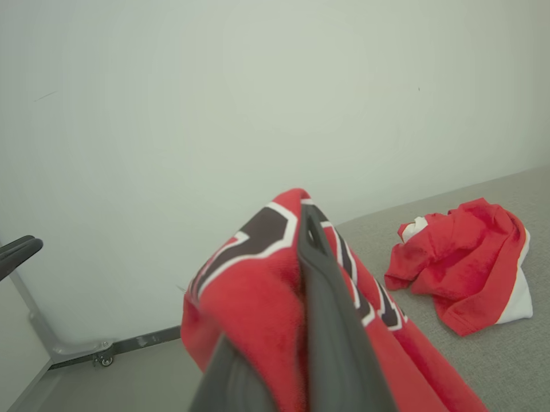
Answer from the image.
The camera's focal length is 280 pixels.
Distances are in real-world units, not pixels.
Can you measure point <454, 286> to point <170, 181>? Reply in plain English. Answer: A straight line from point <454, 286> to point <170, 181> would be 78.7 centimetres long.
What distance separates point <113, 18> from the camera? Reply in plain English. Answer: The distance between the lens and point <113, 18> is 75.4 centimetres.
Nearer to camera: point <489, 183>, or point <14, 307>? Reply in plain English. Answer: In the comparison between point <489, 183> and point <14, 307>, the closer to the camera is point <489, 183>.
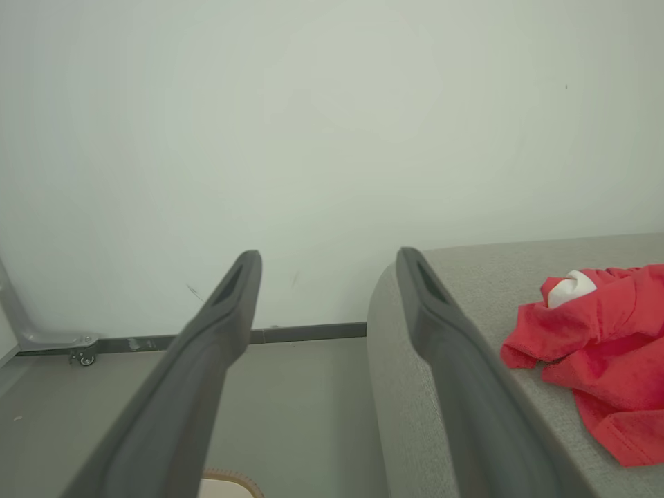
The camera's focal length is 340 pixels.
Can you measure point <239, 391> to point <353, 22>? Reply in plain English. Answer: A straight line from point <239, 391> to point <353, 22> would be 83.2 centimetres long.
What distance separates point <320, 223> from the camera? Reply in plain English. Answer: The distance between the lens and point <320, 223> is 83.8 centimetres.
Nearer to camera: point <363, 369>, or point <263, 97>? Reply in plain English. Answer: In the comparison between point <363, 369> and point <263, 97>, the closer to the camera is point <263, 97>.
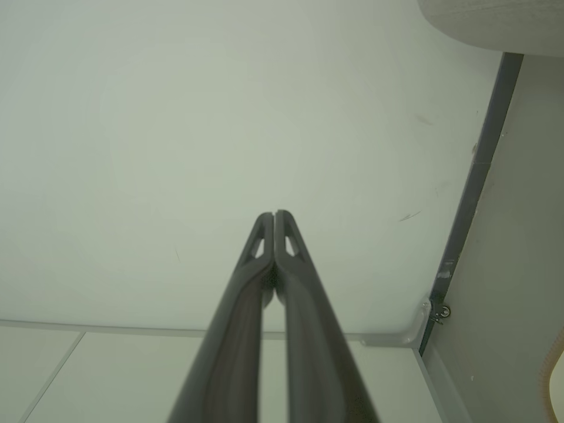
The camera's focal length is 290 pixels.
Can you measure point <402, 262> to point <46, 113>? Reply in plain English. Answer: A straight line from point <402, 262> to point <46, 113> would be 108.3 centimetres long.
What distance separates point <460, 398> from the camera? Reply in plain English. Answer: The distance between the lens and point <460, 398> is 87.6 centimetres.
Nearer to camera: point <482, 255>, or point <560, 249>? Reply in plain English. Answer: In the comparison between point <482, 255> and point <560, 249>, the closer to the camera is point <560, 249>.
